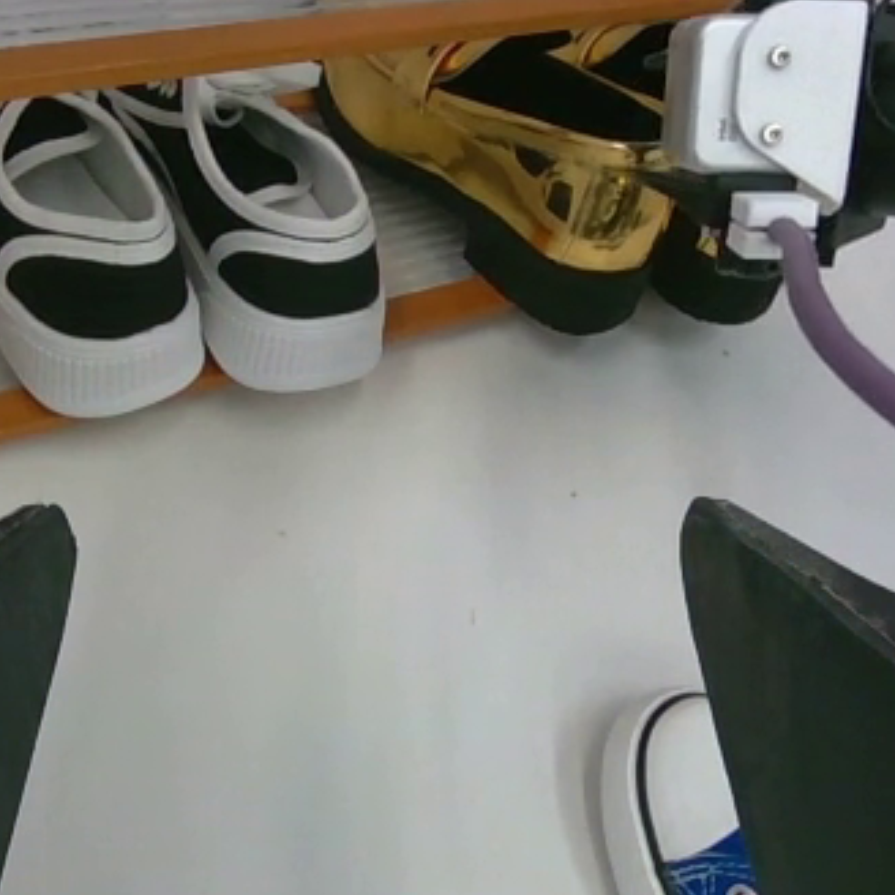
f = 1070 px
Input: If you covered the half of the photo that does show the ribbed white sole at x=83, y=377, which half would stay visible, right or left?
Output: right
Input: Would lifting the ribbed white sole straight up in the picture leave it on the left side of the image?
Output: yes
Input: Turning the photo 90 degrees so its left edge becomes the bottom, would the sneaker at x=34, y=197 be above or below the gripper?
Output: below
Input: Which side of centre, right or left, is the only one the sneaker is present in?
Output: left
